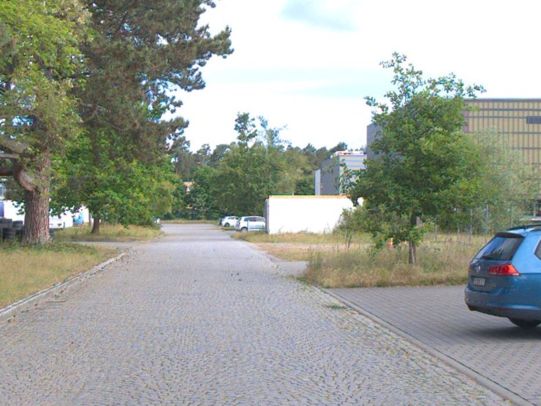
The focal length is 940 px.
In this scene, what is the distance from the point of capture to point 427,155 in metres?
23.8

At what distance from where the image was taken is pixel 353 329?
13.9 meters

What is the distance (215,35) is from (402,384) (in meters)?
29.1

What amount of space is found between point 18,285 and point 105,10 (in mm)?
10901

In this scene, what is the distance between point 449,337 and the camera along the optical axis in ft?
44.0

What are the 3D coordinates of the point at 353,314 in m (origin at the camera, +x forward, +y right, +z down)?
(16.35, 1.41, 1.82)

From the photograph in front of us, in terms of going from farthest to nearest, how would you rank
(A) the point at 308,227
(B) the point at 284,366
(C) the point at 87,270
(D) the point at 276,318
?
(A) the point at 308,227 > (C) the point at 87,270 > (D) the point at 276,318 > (B) the point at 284,366

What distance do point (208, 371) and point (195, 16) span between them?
21.4m

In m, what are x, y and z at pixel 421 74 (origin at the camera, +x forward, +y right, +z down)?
(23.84, 3.74, -3.04)

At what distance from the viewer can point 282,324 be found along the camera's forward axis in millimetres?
14098

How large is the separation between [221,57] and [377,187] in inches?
556

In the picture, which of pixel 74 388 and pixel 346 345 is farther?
pixel 346 345

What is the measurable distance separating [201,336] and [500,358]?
375 cm

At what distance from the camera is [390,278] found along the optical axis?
2275cm

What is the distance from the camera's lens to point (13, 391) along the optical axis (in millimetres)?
8353

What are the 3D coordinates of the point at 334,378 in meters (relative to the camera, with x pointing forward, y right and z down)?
(9.39, 0.63, 1.66)

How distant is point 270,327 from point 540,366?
4351mm

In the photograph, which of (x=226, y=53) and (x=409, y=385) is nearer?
(x=409, y=385)

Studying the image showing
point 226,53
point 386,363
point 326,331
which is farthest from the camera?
point 226,53

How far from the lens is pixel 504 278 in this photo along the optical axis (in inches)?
514

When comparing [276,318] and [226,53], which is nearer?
[276,318]

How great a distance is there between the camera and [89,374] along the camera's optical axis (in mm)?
9128

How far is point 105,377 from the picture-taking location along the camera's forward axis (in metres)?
9.02
